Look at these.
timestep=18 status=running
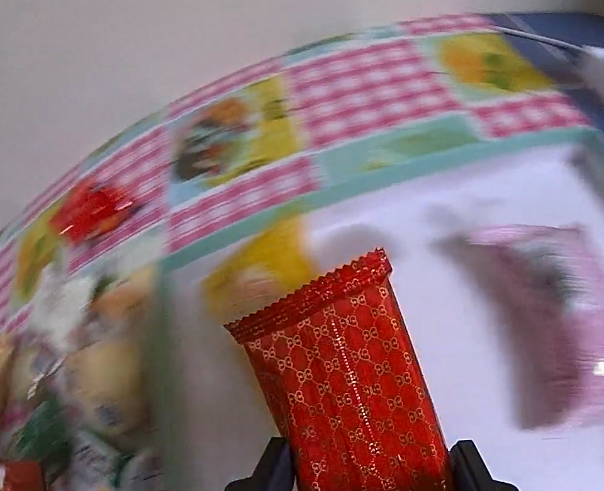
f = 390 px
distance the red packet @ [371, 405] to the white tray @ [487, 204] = 6.3 in
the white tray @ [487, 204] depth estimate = 8.4 in
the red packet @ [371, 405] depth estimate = 4.1 in
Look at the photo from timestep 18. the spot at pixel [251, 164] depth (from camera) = 11.9 in
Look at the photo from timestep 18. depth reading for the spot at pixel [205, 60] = 14.7 in
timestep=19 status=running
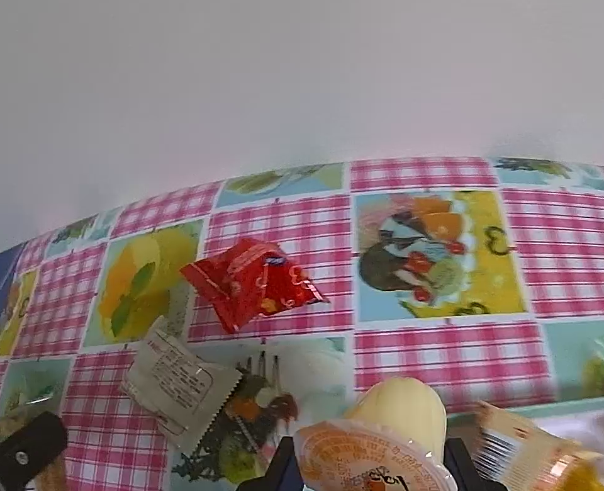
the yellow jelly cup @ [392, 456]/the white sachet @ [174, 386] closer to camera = The yellow jelly cup
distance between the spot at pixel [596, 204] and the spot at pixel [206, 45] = 14.2 in
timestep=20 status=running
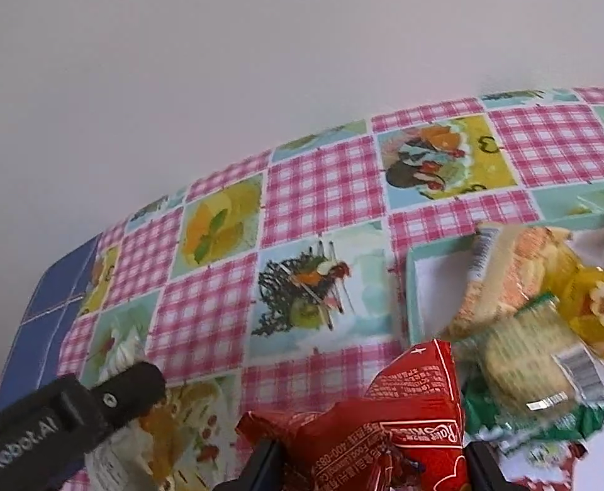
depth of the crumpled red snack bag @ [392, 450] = 3.3 in
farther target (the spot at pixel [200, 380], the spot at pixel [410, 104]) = The spot at pixel [410, 104]
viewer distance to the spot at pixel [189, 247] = 17.2 in
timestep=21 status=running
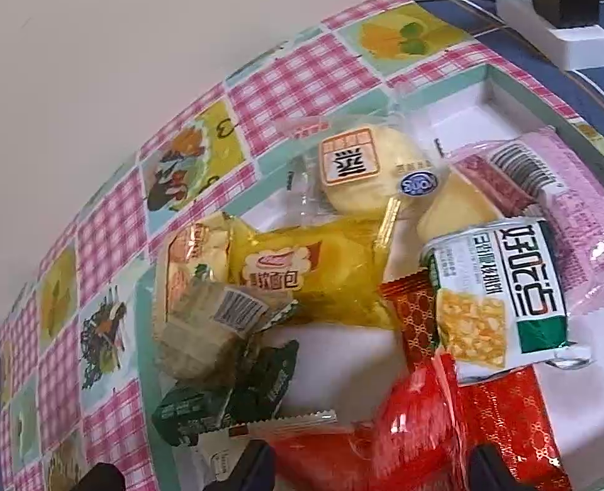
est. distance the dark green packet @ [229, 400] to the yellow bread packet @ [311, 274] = 2.6 in
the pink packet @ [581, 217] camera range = 5.1 in
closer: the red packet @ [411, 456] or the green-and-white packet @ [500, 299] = The red packet
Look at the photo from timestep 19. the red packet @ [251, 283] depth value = 9.2 in
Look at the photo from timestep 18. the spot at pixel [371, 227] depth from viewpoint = 9.0 in
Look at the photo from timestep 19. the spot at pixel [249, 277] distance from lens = 9.2 in
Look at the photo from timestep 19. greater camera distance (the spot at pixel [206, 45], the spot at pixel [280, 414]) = The spot at pixel [206, 45]
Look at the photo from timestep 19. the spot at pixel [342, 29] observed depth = 10.9 in
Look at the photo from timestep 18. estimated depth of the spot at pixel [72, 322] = 11.0 in
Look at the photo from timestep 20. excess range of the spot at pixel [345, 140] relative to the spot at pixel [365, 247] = 4.1 in
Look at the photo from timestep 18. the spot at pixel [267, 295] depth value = 6.8 in
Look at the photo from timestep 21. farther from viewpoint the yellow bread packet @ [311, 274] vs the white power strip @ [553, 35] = The white power strip
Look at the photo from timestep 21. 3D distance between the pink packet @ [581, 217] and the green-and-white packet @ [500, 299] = 2.1 in
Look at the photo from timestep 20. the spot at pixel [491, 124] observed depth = 14.1 in
